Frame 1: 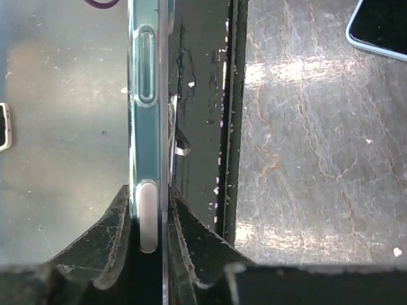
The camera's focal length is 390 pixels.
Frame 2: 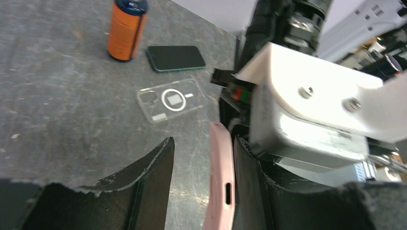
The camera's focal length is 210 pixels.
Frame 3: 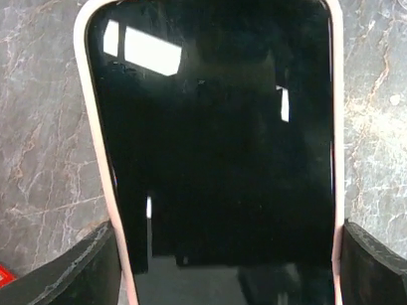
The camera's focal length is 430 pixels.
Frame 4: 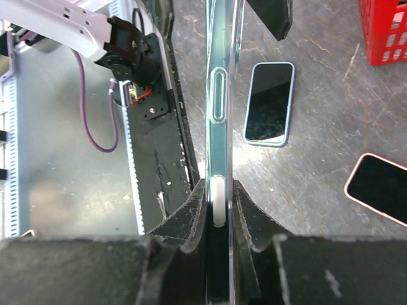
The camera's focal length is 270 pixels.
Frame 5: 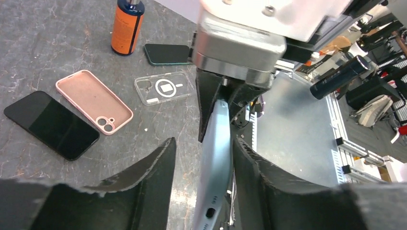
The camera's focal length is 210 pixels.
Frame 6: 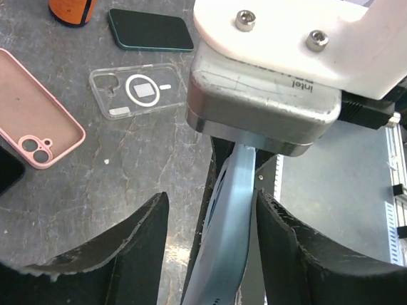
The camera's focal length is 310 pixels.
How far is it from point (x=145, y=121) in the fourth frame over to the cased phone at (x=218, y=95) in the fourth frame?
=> approximately 19.9 inches
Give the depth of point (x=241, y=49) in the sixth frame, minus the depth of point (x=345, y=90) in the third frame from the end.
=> -14.0 inches
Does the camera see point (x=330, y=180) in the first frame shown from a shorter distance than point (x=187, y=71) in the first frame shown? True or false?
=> true
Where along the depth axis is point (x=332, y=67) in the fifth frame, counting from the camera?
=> approximately 33.1 inches
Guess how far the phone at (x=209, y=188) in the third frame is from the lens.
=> approximately 5.2 inches
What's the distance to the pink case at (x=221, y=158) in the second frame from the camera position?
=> approximately 6.8 inches
